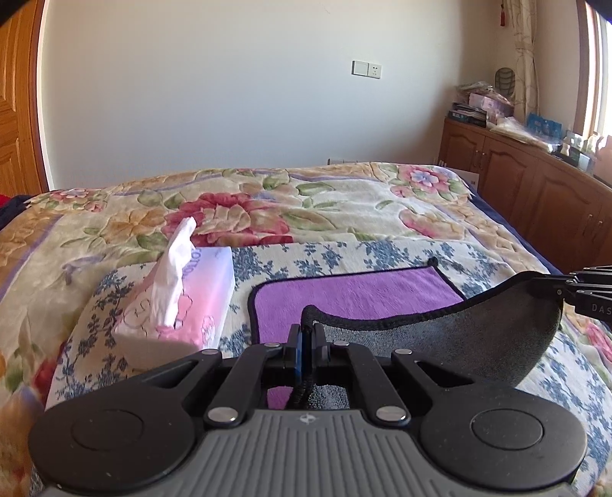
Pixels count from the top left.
Prompt: Which is closer: the floral bedspread near (343, 207), the towel near (355, 292)?
Response: The towel

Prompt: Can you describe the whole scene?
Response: A black gripper in the foreground reaches over a bed with a floral cover, where a purple cloth with dark edging lies on a blue-and-white patterned fabric beside a tissue box. A gray cloth is lifted up, with another black gripper holding its corner at the right. Behind the bed are a plain pale wall, a wooden door on the left, and a wooden cabinet with assorted items on top at the right.

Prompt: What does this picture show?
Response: A gripper is holding up a gray cloth above a floral-covered bed, with a purple cloth and a tissue box nearby.

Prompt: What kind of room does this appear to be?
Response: A bedroom

